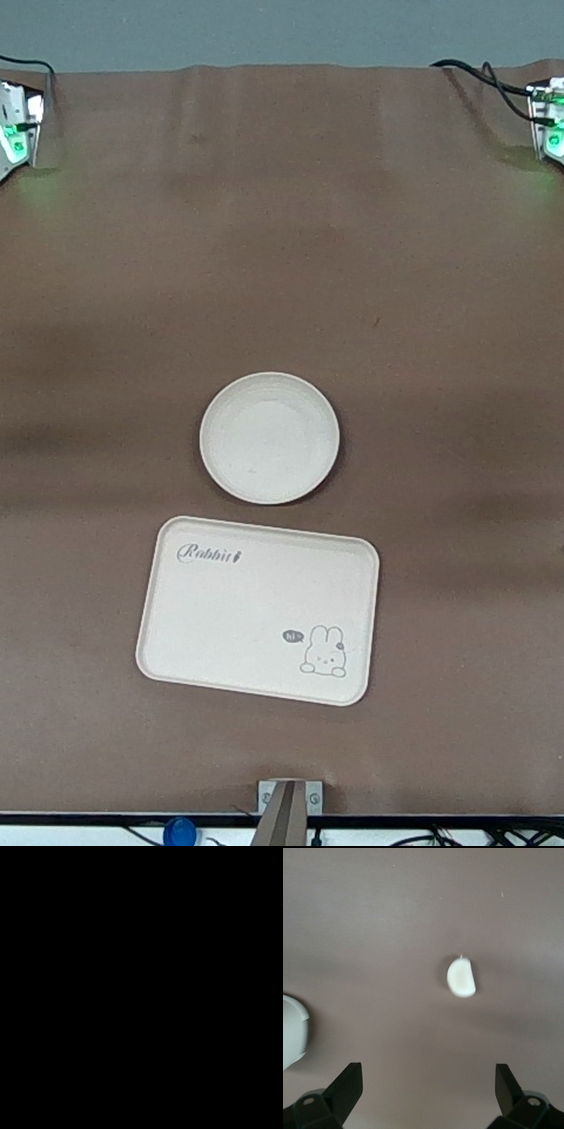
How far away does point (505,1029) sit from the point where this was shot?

41.1 centimeters

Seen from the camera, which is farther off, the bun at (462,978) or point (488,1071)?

point (488,1071)

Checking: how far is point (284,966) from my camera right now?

42.2 centimeters

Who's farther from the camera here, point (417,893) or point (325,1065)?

point (325,1065)

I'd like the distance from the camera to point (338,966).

41.3 centimeters

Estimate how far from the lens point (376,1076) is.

45.5 centimeters

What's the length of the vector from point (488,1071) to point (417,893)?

35.0 centimeters

